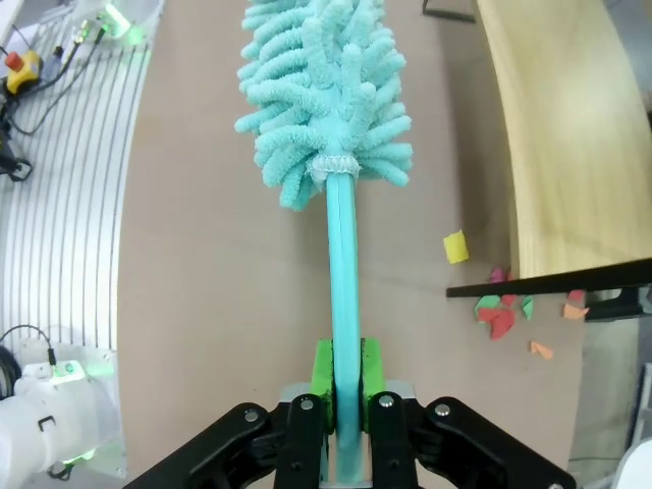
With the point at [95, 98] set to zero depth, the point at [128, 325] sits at -182 mm.
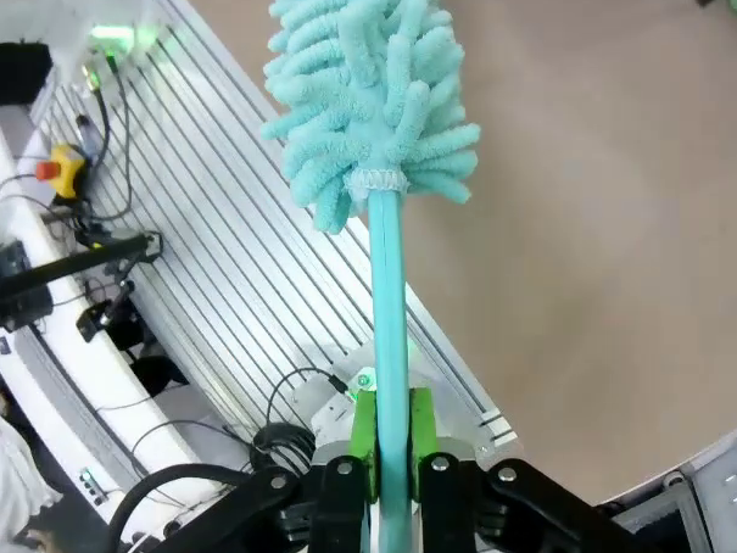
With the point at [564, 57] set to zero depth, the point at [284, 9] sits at -170 mm.
